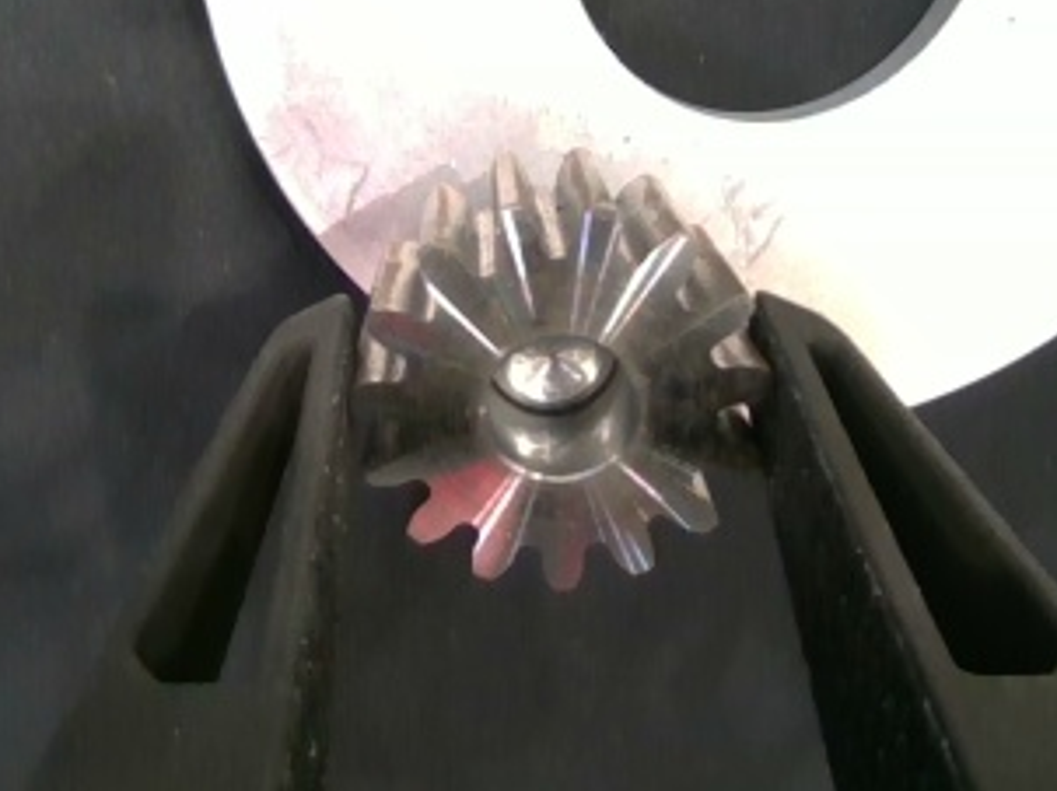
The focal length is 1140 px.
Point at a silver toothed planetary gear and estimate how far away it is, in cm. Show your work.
Position in the image: (561, 369)
Edge pixels: (370, 309), (726, 434)
Span in the image = √((726 - 370)² + (434 - 309)²) = 377 px
Physical span ≈ 3.9 cm
Depth = focal length · physical span / span in the image = 1140 · 3.9 / 377 = 11.8 cm
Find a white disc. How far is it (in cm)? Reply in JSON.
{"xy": [953, 204], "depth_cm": 14.6}
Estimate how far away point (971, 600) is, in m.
0.086
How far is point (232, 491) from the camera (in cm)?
9.4
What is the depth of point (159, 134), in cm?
14.9
